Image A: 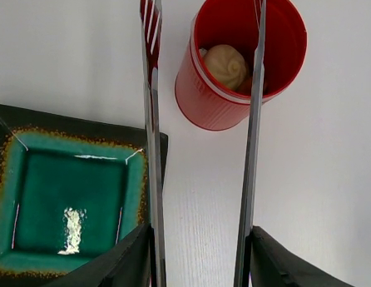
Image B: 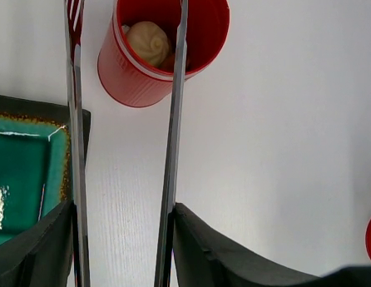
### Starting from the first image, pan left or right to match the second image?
right

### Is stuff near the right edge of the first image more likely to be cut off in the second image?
no

